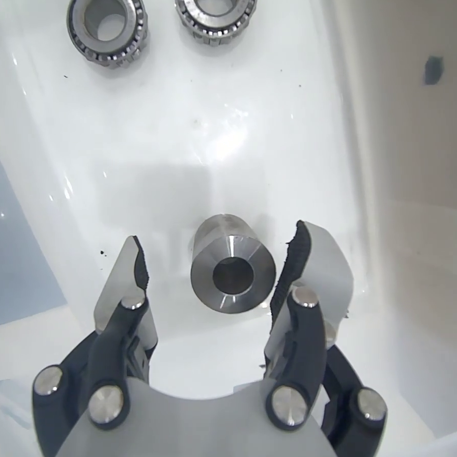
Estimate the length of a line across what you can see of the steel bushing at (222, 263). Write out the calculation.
True span ≈ 3.6 cm
Edge pixels: (192, 263), (274, 263)
Span in the image = 274 − 192 = 82 px
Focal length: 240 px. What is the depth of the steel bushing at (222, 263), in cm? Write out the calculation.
Distance = focal length × true span / span in the image = 240 × 3.6 / 82 = 10.5 cm
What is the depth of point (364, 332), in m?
0.172
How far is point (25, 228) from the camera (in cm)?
15.0
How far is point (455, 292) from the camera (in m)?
0.100
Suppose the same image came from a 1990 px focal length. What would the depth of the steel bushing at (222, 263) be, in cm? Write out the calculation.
Distance = focal length × true span / span in the image = 1990 × 3.6 / 82 = 87.4 cm
